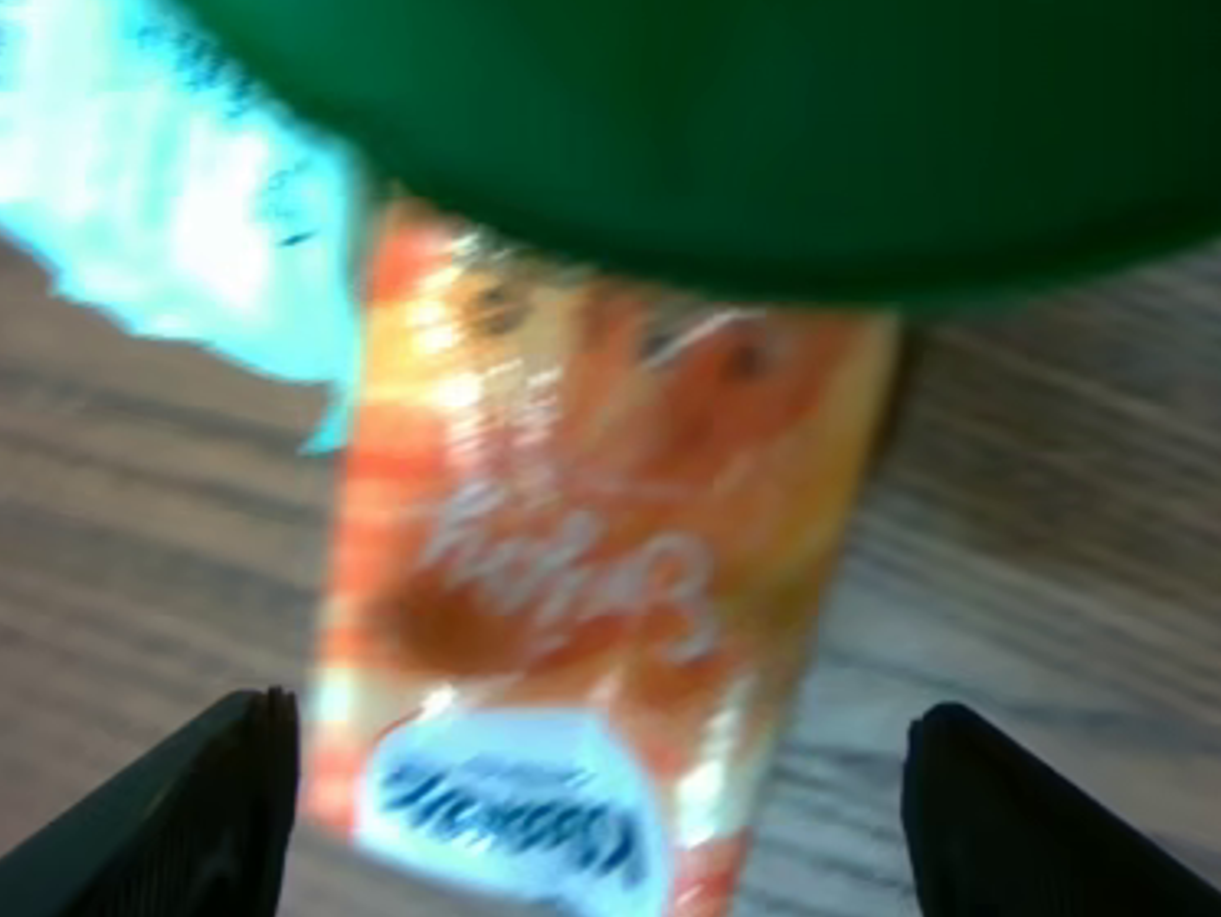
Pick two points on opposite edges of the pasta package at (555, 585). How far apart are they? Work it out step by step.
True size ≈ 4.8 cm
Endpoints: (334, 533), (809, 646)
Size in pixels = √((809 - 334)² + (646 - 533)²) = 488 px
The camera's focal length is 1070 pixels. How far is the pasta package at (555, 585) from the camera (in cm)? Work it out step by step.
Distance from the camera = focal length × true size / size in pixels = 1070 × 4.8 / 488 = 10.5 cm
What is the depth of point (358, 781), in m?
0.114
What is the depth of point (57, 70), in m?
0.114
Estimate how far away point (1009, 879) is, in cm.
7.2
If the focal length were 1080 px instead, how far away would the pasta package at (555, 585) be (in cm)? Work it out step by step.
Distance from the camera = focal length × true size / size in pixels = 1080 × 4.8 / 488 = 10.6 cm
